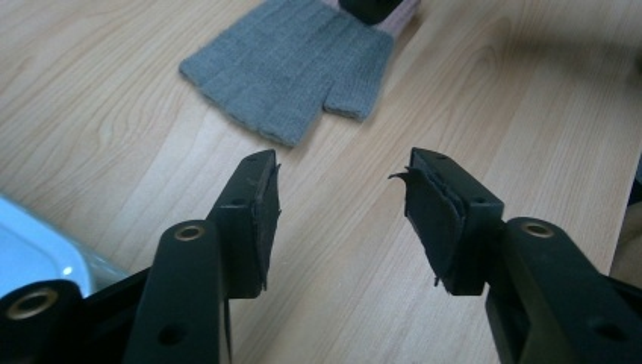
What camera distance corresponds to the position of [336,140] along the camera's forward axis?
0.198 meters

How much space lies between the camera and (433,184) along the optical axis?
0.091 metres

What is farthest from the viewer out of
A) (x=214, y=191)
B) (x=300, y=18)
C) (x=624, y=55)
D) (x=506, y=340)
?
(x=624, y=55)

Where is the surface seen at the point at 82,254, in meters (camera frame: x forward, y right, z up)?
(0.084, -0.061, -0.019)

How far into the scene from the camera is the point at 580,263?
0.062 meters

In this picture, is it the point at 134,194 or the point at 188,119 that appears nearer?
the point at 134,194

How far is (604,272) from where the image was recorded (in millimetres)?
183

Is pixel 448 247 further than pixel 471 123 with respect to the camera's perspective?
No

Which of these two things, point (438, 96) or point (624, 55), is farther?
point (624, 55)

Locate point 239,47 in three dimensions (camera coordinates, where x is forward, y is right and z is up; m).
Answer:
(0.208, -0.051, 0.085)

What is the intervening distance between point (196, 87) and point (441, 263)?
179 mm

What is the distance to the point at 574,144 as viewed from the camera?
213mm

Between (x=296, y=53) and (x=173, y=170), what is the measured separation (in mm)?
103

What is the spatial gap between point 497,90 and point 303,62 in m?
0.134

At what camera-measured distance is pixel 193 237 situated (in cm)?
7.3

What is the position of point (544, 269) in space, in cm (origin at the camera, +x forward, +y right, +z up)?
(6.1, 4.2, -1.6)

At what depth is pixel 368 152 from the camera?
196 mm

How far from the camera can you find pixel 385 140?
0.658 feet

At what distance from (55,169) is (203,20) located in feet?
0.433

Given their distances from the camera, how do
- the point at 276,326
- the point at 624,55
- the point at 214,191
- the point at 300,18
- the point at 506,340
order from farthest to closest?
1. the point at 624,55
2. the point at 300,18
3. the point at 214,191
4. the point at 276,326
5. the point at 506,340

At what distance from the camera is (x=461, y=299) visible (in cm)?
16.8

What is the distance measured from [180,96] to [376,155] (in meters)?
0.124

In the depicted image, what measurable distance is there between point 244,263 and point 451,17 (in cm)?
25.2
